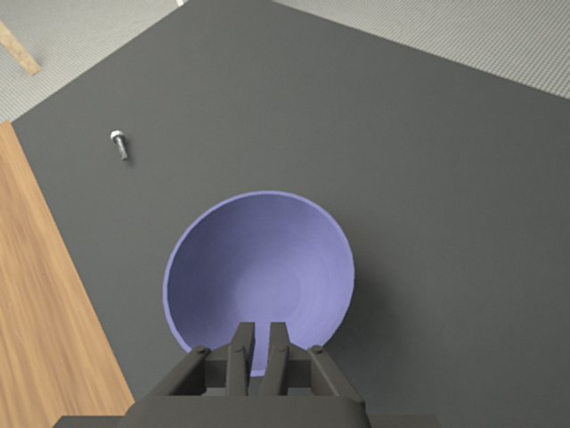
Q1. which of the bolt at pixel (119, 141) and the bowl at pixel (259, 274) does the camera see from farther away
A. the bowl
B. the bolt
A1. B

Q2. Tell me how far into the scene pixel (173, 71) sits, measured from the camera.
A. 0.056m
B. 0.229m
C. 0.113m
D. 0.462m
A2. D

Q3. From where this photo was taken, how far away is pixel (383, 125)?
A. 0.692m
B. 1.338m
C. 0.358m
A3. C

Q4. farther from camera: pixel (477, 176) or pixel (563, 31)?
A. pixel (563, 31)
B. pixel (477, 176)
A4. A

